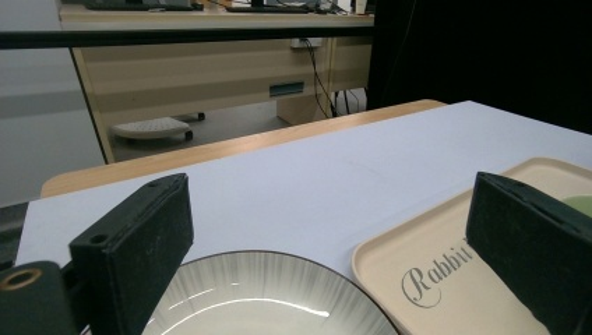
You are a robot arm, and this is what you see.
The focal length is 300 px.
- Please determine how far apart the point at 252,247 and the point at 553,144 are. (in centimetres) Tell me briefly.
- Around 51.8 centimetres, point to point.
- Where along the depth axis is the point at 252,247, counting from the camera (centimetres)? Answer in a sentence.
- I'd say 26.2 centimetres.
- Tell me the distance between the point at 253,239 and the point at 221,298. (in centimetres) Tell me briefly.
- About 7.2 centimetres.
